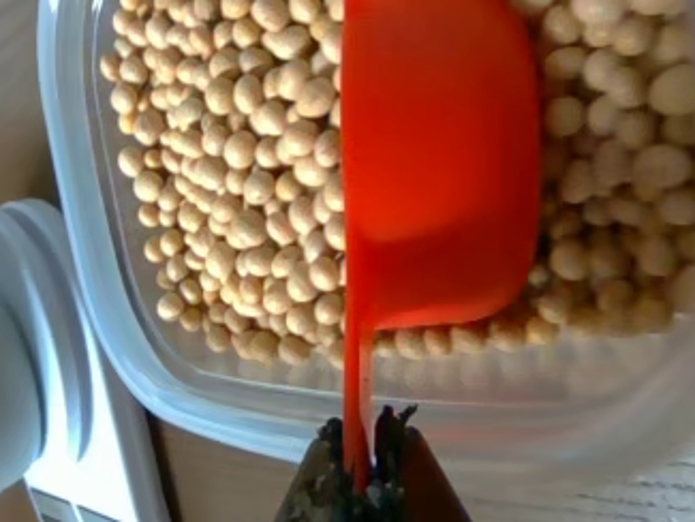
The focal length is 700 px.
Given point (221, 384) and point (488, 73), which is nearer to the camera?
point (488, 73)

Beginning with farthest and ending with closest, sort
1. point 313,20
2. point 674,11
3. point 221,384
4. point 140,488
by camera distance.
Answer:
point 140,488 > point 221,384 > point 313,20 > point 674,11

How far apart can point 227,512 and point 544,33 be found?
251mm

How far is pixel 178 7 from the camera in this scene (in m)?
0.155

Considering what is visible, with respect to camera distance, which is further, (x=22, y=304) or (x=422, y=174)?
(x=22, y=304)

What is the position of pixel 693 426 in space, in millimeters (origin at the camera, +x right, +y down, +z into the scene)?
(38, 18, 76)

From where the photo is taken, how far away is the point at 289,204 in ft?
0.485

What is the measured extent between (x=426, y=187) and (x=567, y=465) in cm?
4.3

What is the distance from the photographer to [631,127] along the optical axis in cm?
10.0

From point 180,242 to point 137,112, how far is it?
0.112ft

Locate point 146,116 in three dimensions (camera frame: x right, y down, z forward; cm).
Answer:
(-4.9, -3.5, 16.8)

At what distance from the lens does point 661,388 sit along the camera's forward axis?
0.078m

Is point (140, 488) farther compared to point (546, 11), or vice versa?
point (140, 488)

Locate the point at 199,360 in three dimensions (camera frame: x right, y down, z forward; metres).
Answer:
(-0.035, 0.023, 0.164)

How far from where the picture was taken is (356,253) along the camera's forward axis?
0.102 meters

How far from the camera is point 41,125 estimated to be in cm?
36.5

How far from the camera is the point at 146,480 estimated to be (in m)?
0.321

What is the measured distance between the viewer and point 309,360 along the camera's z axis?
0.148 m

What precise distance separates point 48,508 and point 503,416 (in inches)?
15.12

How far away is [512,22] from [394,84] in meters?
0.022

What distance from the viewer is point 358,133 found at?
0.102 meters

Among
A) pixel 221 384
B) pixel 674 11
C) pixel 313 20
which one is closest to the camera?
pixel 674 11
